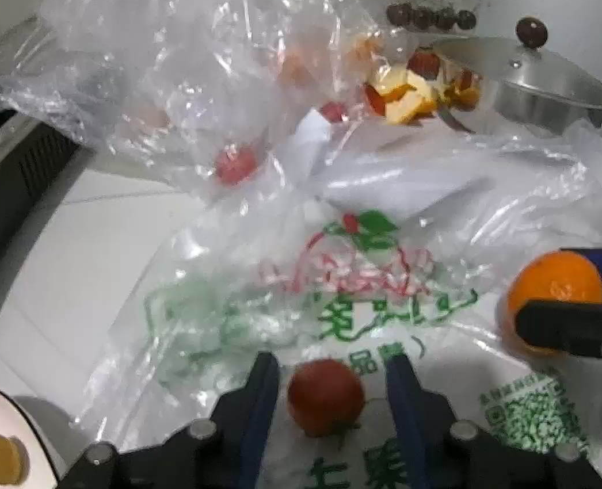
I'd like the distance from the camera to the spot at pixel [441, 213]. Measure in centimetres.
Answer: I'd estimate 13.8 cm.
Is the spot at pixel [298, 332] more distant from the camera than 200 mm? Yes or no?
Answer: no
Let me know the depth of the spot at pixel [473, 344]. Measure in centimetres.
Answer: Close to 13.7 cm.
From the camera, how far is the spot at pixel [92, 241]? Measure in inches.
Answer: Estimated at 8.8 in.
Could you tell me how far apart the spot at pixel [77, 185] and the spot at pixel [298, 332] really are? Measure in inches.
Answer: Somewhere around 10.9 in.
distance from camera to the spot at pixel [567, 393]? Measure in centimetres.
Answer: Looks like 11.0 cm.
